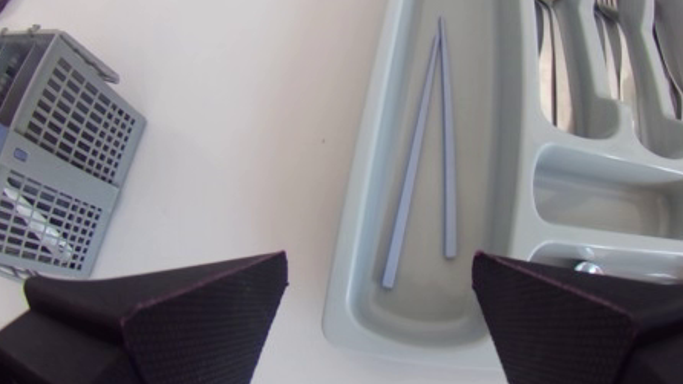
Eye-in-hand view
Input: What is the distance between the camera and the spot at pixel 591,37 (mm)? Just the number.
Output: 190
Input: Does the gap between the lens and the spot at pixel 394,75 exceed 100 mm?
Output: Yes.
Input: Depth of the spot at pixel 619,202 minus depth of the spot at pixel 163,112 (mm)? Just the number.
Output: -86
